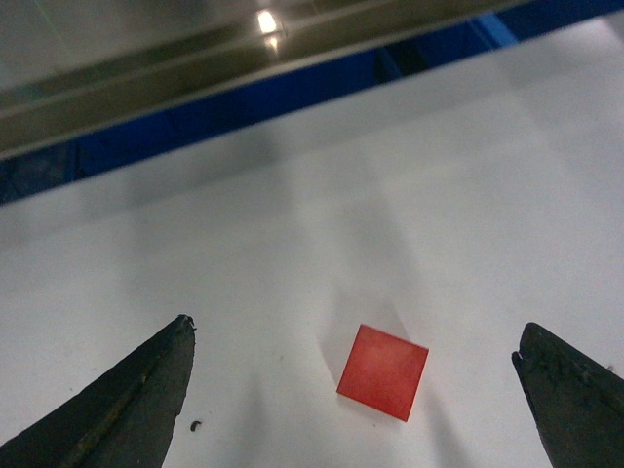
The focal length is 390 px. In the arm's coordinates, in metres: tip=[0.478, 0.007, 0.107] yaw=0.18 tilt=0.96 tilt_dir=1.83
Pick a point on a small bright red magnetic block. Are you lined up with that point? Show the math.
Small bright red magnetic block: at (382, 372)
Where the gripper would land if it went straight down: (360, 372)
Offset right in the image ≈ 0.010 m
Offset up in the image ≈ -0.001 m
Image right, in the arm's axes = (cos(yaw), sin(yaw)) = (cos(0.18), sin(0.18)) = (0.984, 0.179)
Image up, in the arm's axes = (-sin(yaw), cos(yaw)) = (-0.179, 0.984)
Move = offset right × image right + offset up × image up = 0.010 × (0.984, 0.179) + (-0.001) × (-0.179, 0.984) = (0.010, 0.001) m
Goal = tip + move = (0.478, 0.007) + (0.010, 0.001) = (0.488, 0.008) m
Length of the move = √(0.010² + 0.001²) = 0.010 m
Lined up (within 0.02 m)? 0.010 < 0.02, so yes
